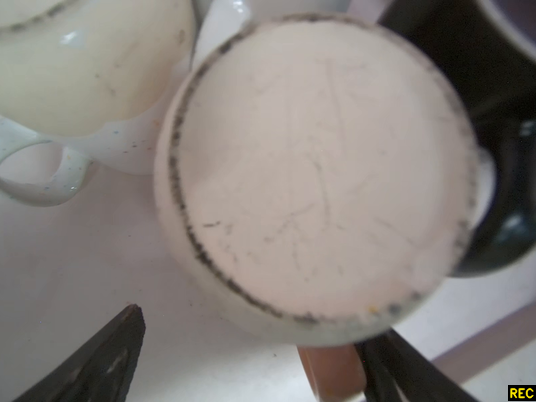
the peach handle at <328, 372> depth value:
3 inches.
